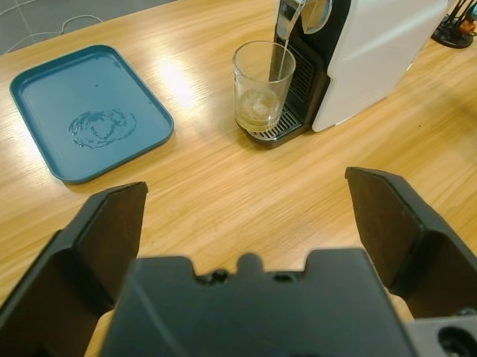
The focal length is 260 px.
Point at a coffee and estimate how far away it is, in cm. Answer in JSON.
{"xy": [259, 116], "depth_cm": 33.4}
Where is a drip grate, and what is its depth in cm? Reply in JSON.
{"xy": [282, 128], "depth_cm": 36.4}
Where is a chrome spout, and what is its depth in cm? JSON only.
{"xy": [294, 11], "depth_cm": 24.6}
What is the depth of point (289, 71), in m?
0.31
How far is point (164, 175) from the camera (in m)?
0.34
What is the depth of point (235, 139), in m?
0.38
